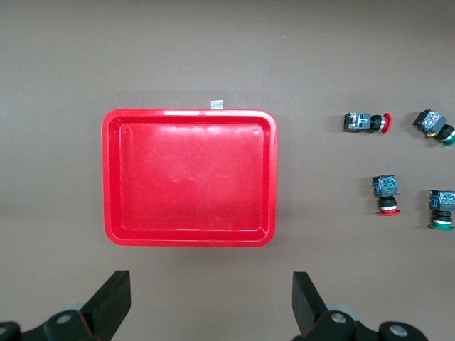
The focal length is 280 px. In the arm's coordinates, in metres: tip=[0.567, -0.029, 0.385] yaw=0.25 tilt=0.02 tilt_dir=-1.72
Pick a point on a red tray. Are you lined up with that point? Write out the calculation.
Red tray: pixel (190, 174)
Where the gripper would land: (226, 183)
Gap right in the image ≈ -0.072 m
Gap up in the image ≈ 0.020 m
Image right, in the arm's axes = (cos(yaw), sin(yaw)) = (cos(0.25), sin(0.25)) = (0.969, 0.247)
Image up, in the arm's axes = (-sin(yaw), cos(yaw)) = (-0.247, 0.969)
Move = gap right * image right + gap up * image up = -0.072 * (0.969, 0.247) + 0.020 * (-0.247, 0.969) = (-0.075, 0.002) m
Goal = tip + move = (0.567, -0.029) + (-0.075, 0.002) = (0.492, -0.027) m
Length of the move = sqrt((-0.075)^2 + 0.002^2) = 0.075 m
Lined up (within 0.02 m)? 0.075 >= 0.02, so no
